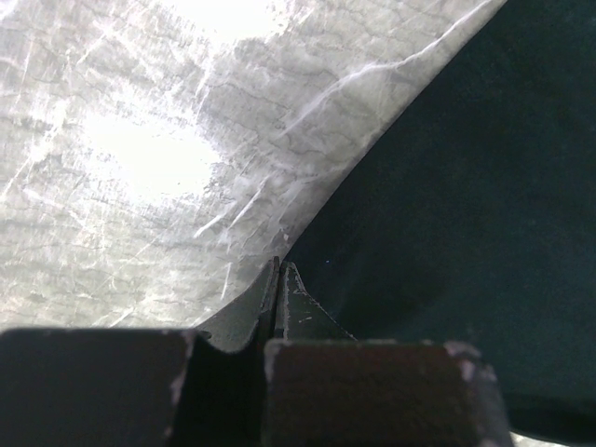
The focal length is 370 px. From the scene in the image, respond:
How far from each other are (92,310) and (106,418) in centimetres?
16.1

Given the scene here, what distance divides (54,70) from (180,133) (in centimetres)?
4.7

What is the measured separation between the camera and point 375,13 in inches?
5.15

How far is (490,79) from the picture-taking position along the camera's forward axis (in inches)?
5.57

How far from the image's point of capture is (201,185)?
0.149 meters

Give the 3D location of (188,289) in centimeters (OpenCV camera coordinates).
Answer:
(-5.0, 2.9, 16.8)

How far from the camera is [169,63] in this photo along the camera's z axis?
13.1cm

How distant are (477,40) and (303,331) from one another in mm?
129

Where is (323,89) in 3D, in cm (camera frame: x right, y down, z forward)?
(1.0, -5.2, 13.9)

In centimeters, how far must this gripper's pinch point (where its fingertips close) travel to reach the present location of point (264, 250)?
1.8

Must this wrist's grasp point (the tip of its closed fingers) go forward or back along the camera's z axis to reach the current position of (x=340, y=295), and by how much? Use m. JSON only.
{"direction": "forward", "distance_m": 0.024}

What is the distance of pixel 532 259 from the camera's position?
0.580 feet

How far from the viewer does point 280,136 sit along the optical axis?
0.145 meters

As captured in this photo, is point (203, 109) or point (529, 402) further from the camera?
point (529, 402)

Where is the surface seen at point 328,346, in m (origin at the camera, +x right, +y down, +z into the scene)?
(0.003, 0.011, 0.033)

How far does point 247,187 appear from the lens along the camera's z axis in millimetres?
152

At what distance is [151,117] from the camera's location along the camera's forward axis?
0.137 m

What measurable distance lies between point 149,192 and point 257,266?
0.056m

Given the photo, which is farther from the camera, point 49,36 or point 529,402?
point 529,402

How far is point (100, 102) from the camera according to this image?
0.134m

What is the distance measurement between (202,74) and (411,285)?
13.0 centimetres

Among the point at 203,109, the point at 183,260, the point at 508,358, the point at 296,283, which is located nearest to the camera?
the point at 296,283

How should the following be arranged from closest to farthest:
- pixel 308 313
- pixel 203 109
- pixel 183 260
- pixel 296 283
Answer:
pixel 308 313 < pixel 296 283 < pixel 203 109 < pixel 183 260

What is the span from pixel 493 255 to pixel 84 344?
18.0cm

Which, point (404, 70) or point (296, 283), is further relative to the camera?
point (404, 70)

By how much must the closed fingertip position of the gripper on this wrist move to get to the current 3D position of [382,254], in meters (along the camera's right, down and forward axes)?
(0.045, -0.004, 0.018)

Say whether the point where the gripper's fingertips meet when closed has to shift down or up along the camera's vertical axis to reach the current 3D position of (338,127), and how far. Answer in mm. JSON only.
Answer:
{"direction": "up", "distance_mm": 57}
